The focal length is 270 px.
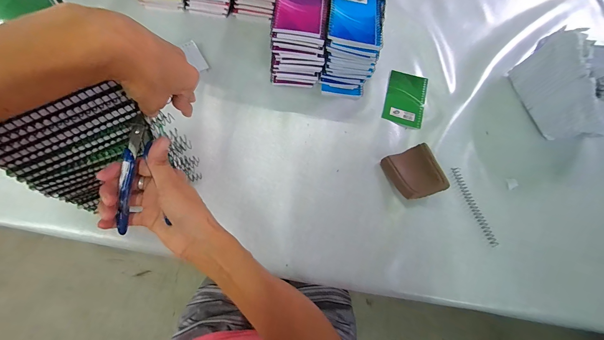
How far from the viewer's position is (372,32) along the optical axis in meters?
0.463

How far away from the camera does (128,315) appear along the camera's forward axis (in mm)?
1108

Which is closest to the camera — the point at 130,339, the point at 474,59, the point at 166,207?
the point at 166,207

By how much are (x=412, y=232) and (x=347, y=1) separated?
42.3 centimetres

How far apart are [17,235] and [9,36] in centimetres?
153.0

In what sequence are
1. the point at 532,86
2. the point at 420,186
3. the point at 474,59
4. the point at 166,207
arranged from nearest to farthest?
the point at 166,207 < the point at 420,186 < the point at 532,86 < the point at 474,59

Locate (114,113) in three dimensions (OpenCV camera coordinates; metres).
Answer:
(-0.189, -0.057, 0.270)

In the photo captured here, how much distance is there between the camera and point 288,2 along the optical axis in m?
0.470

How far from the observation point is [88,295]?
1.129 m

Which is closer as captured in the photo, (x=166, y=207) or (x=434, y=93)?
(x=166, y=207)

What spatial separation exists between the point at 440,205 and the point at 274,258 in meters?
0.296

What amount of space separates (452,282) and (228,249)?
36.6 centimetres

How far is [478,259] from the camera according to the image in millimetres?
455

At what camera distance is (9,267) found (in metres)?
1.142

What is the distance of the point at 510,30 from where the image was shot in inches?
26.14

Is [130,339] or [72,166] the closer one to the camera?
[72,166]

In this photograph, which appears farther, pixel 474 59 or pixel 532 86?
pixel 474 59

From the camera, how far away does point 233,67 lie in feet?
1.792

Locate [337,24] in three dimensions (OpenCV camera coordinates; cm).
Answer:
(6.1, -24.9, 45.7)

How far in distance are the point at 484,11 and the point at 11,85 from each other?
0.885 metres

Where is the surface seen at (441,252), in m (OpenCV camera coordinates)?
(0.232, 0.137, 0.447)

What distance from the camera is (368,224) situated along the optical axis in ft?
1.452

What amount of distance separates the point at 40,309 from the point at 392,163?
1.500 meters
